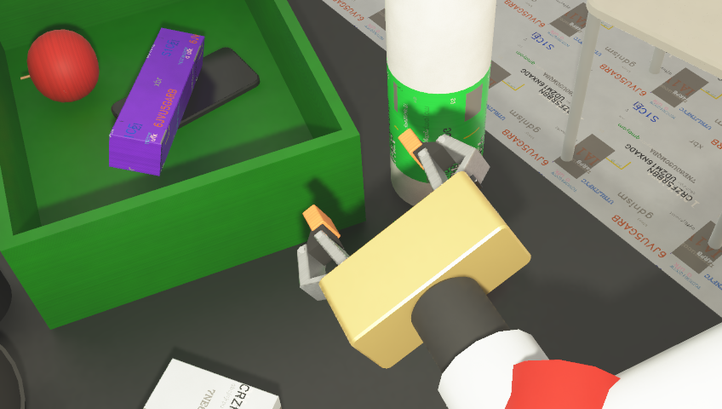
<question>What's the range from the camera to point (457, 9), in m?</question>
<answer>about 0.660 m</answer>
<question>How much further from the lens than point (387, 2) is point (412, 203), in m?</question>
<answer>about 0.160 m</answer>
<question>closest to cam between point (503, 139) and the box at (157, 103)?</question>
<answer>the box at (157, 103)</answer>
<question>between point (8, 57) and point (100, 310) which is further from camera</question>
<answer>point (8, 57)</answer>
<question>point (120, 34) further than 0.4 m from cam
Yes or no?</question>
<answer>yes</answer>
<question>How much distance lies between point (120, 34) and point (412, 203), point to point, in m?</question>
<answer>about 0.416 m</answer>
